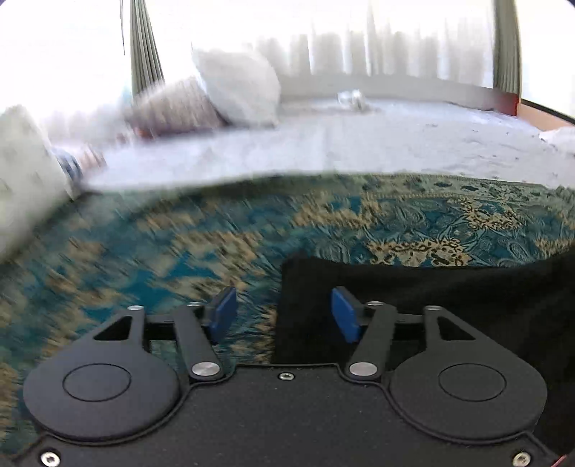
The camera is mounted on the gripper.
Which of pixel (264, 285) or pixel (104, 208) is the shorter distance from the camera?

Pixel (264, 285).

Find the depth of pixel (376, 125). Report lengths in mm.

About 743 mm.

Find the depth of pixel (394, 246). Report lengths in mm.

About 265 mm.

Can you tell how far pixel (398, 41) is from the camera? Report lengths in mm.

About 1122 mm.

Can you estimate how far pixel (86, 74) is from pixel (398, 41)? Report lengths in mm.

About 1698 mm.

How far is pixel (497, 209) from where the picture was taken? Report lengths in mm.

About 303 mm.

